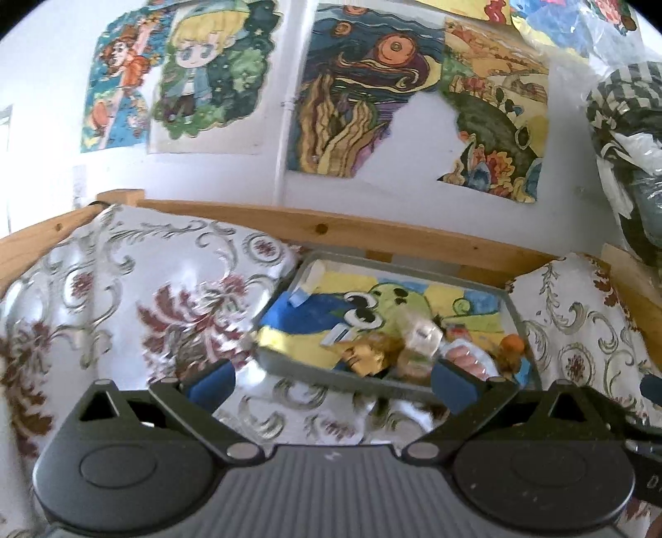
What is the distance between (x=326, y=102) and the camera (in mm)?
494

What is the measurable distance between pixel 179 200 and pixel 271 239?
21.7 centimetres

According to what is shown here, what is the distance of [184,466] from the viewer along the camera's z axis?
0.050 m

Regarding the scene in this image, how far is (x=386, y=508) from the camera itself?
43mm

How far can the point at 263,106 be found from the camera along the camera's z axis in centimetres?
49.6

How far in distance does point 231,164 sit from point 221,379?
1.735ft

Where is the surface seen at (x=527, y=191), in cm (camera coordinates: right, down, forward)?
(41.5, -20.5, 54.0)

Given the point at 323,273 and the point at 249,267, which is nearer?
the point at 249,267

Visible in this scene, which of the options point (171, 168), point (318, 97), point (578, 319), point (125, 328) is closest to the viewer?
point (125, 328)

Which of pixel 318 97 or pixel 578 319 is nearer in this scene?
pixel 578 319

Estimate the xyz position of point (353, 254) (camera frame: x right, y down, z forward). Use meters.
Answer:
(0.035, -0.059, 0.540)

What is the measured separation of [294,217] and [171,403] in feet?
1.535

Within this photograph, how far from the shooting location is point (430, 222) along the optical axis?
0.576 meters

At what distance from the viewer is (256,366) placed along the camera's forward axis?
34.5cm

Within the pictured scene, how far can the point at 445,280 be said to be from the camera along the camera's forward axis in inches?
20.18

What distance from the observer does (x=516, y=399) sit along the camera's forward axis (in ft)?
0.258

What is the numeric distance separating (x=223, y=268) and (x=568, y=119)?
76.9 cm
